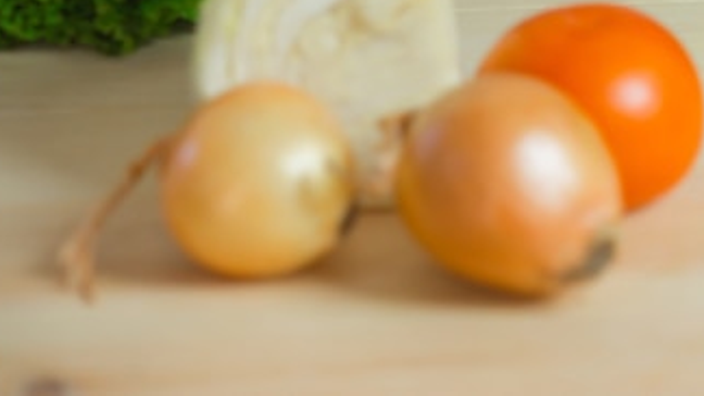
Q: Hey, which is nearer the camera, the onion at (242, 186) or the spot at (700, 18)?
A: onion at (242, 186)
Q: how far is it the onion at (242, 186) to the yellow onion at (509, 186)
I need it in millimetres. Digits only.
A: 93
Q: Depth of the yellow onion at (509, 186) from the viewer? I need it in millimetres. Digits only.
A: 794
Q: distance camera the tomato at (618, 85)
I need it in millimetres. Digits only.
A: 871
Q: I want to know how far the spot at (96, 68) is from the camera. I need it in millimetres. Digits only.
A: 1029
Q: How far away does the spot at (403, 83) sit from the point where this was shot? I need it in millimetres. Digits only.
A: 890
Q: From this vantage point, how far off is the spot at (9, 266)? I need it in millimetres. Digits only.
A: 871
